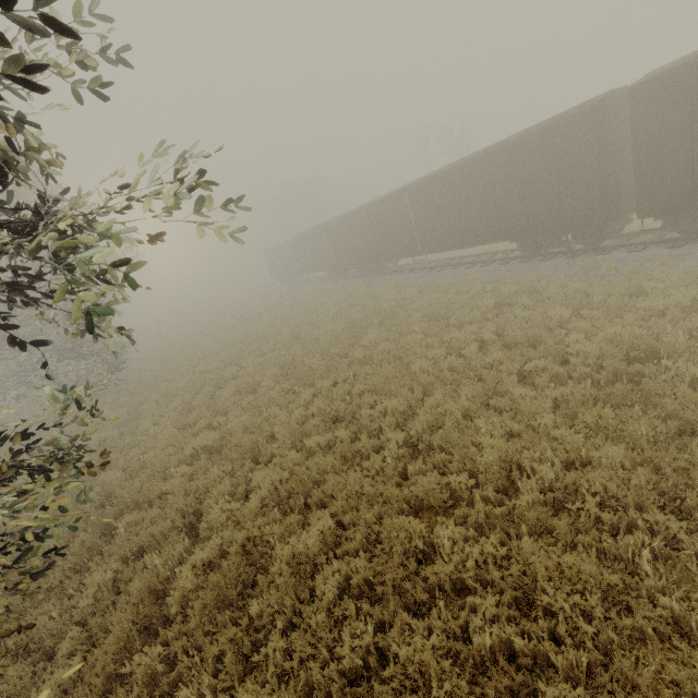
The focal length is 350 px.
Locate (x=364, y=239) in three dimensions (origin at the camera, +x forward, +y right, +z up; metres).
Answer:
(23.77, 1.08, 7.46)

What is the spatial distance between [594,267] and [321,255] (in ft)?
72.2

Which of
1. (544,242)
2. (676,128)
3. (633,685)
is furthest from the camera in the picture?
(544,242)

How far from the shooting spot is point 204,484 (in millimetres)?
7609

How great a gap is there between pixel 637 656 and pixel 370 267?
24.4 m

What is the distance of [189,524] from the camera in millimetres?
7109

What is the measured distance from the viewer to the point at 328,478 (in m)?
6.29

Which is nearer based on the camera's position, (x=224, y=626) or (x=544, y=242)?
(x=224, y=626)

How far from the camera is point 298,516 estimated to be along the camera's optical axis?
612 centimetres

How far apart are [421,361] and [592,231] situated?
878cm

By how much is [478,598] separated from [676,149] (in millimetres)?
12452

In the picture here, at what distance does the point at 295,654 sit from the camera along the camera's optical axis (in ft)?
12.3

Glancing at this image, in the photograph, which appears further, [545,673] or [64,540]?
[64,540]

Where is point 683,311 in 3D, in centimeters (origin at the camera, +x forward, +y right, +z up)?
(834, 799, 90)

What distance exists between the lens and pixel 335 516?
569 centimetres

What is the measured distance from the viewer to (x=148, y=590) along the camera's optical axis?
536 centimetres

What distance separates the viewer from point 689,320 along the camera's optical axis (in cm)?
750

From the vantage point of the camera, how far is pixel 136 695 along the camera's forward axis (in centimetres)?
410

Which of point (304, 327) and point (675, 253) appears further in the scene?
point (304, 327)

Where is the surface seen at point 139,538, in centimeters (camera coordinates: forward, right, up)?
(642, -386, -348)

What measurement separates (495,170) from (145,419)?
17.0 metres

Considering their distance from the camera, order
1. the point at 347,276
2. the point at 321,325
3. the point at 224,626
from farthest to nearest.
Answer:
the point at 347,276 > the point at 321,325 > the point at 224,626

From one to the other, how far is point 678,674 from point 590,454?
2551 millimetres
